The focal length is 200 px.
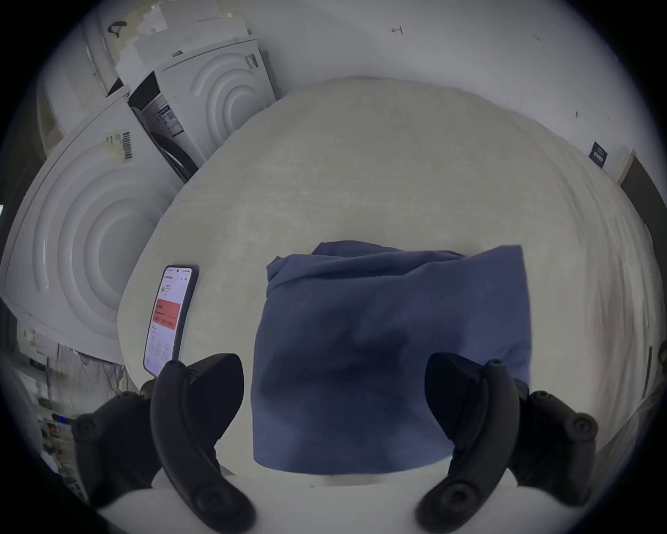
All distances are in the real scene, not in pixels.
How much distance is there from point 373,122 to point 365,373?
41.6cm

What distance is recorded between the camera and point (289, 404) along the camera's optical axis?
0.447 ft

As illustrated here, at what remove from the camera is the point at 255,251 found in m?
0.220

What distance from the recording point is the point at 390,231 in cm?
20.2

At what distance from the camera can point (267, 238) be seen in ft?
0.740

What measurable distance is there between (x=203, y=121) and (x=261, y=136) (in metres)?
0.296

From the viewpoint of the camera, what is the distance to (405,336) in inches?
5.87

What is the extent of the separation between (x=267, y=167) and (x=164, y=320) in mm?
285

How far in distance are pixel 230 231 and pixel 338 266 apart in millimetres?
167

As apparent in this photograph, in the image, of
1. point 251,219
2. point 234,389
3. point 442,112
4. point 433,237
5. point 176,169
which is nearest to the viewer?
point 234,389

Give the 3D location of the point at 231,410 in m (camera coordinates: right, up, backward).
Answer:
(-0.047, -0.066, -0.068)

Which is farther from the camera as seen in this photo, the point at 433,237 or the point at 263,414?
the point at 433,237

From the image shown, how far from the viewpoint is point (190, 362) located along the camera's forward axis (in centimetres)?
17.2

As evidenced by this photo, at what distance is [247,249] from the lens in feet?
0.735

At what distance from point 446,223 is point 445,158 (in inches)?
5.42

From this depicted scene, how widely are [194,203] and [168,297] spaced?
7.42 inches

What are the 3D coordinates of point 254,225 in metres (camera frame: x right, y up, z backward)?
(-0.102, 0.055, -0.239)

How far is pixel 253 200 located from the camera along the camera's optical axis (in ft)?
0.863

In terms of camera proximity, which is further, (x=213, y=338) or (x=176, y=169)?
(x=176, y=169)

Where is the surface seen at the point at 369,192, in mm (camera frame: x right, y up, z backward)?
(44, 93, -231)

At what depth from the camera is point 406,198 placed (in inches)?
8.61

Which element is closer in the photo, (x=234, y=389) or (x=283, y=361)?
(x=234, y=389)

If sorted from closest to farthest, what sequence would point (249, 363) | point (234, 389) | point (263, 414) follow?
point (234, 389) < point (263, 414) < point (249, 363)
